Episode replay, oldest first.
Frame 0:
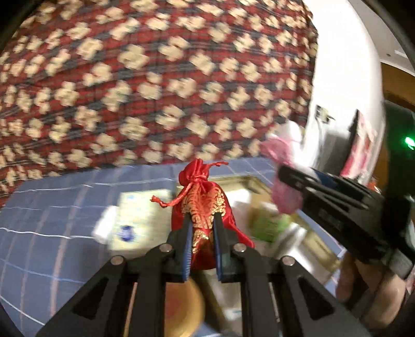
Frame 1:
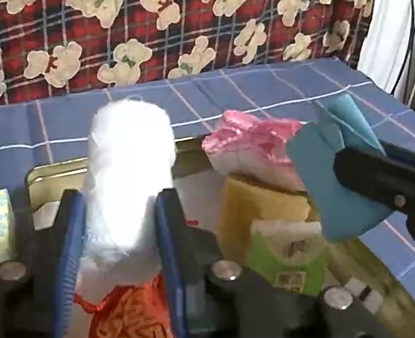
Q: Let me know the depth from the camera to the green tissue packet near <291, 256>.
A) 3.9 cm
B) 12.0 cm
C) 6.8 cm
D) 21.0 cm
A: D
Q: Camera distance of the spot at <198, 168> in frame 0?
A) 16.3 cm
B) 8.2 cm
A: A
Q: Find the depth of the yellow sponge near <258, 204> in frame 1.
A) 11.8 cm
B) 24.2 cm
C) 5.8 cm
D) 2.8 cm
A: B
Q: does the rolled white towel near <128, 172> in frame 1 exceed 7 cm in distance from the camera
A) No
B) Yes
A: B
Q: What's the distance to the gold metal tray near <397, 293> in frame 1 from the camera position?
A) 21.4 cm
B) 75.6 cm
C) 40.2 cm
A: A
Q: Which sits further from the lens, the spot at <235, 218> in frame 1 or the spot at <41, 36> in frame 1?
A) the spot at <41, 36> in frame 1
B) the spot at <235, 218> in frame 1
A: A
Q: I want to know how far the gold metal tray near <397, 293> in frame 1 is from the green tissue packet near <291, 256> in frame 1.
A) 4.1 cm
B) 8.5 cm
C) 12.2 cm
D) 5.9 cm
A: B
